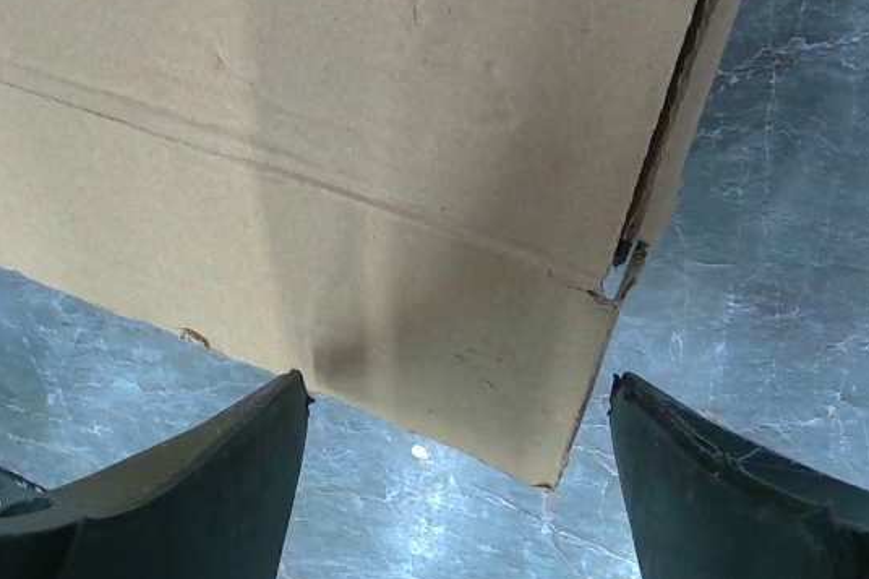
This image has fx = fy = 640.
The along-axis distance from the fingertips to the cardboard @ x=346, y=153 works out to 0.019 metres.
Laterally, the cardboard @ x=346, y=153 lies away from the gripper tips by 0.020 metres left.
